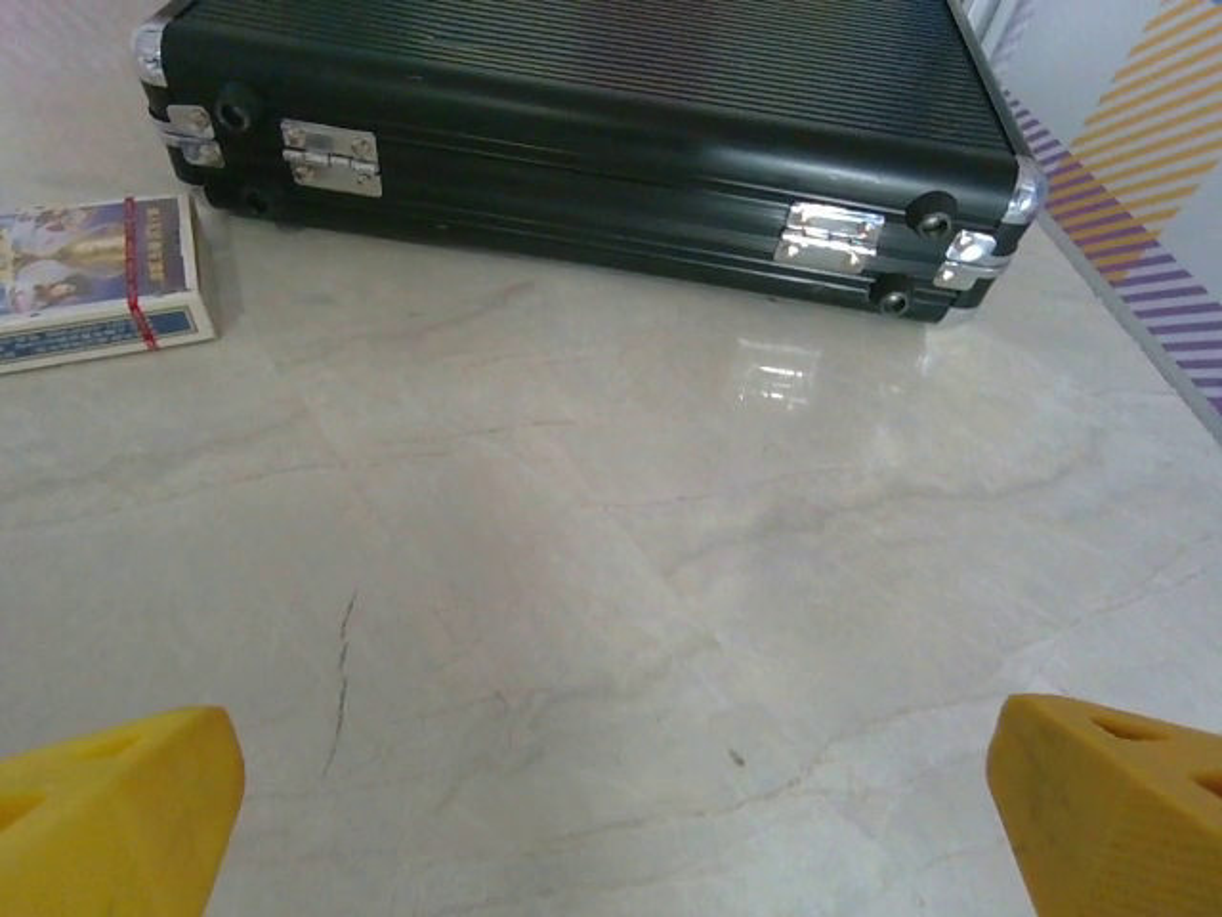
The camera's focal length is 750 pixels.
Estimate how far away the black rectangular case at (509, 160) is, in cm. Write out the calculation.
Real size ≈ 29.4 cm
Edges: (170, 160), (1035, 160)
Apparent size = 1035 − 170 = 865 px
Depth = focal length × real size / apparent size = 750 × 29.4 / 865 = 25.5 cm
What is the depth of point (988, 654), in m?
0.202
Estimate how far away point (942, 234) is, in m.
0.246
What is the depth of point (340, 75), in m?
0.236
